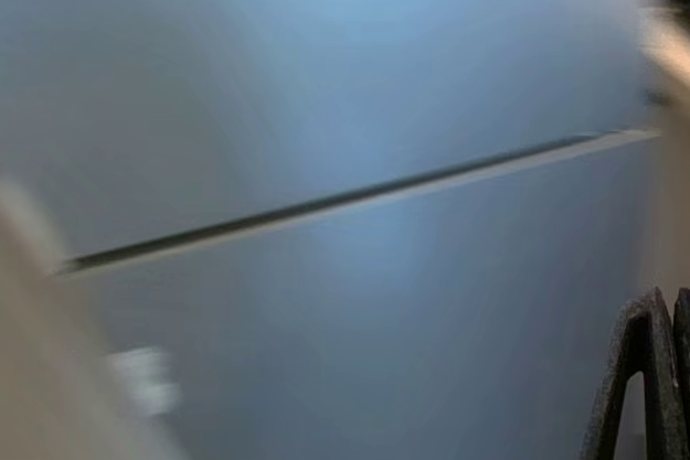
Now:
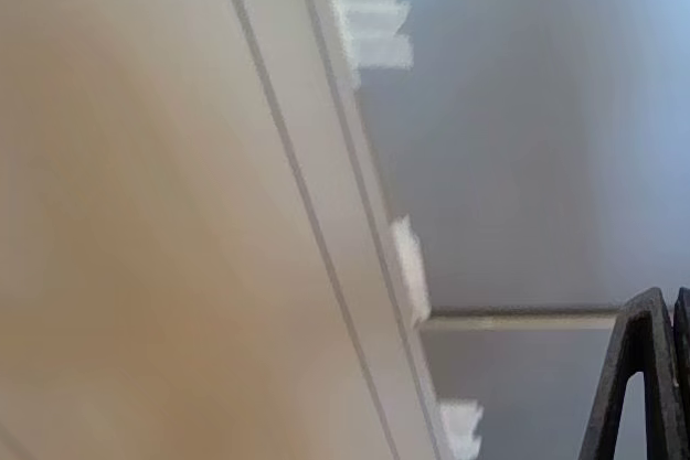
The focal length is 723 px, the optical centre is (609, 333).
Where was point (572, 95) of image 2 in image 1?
[124, 31]
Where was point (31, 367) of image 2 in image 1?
out of view
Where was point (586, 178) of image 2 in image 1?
[169, 104]
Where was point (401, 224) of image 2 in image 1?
out of view
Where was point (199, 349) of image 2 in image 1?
out of view
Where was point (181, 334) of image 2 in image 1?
out of view
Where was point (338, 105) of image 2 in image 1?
out of view
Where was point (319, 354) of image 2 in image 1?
out of view
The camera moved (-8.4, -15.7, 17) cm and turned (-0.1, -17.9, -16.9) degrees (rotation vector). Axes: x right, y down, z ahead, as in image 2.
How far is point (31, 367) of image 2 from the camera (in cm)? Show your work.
In image 1: out of view, so can't triangulate
Estimated depth ≈ 78.1 cm
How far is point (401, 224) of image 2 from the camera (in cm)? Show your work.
In image 1: out of view, so can't triangulate
Estimated depth ≈ 54.7 cm
